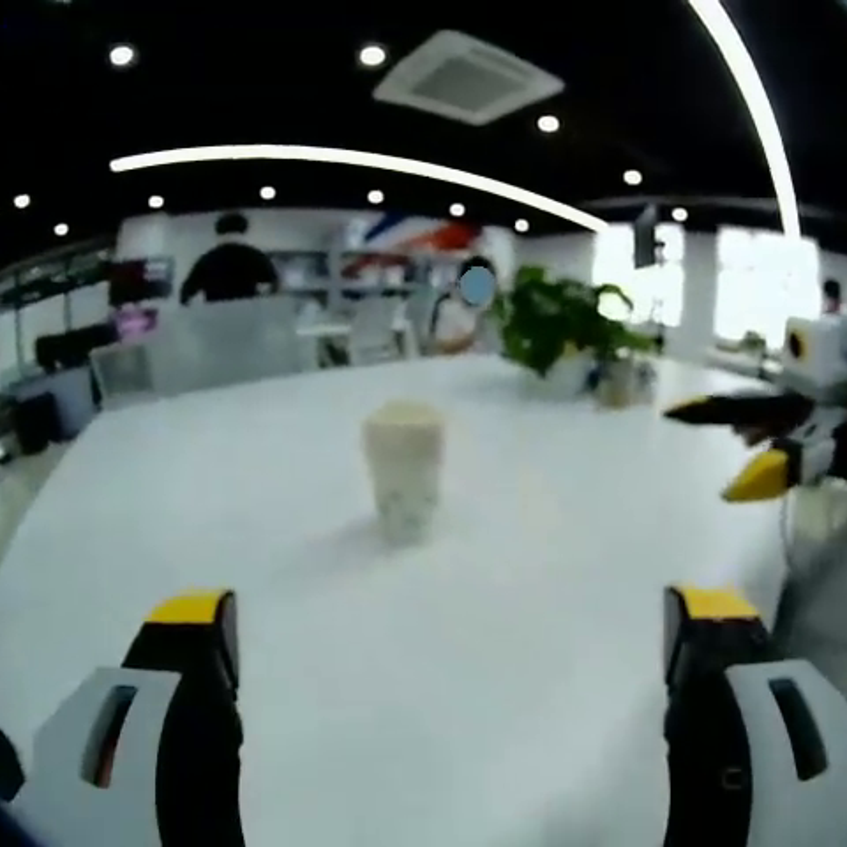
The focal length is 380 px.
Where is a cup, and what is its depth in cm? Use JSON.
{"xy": [404, 433], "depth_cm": 28.7}
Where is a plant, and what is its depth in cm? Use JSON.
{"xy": [549, 318], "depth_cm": 72.5}
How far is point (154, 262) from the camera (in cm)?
203.3
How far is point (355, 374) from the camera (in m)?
1.06
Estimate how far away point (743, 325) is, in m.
3.83
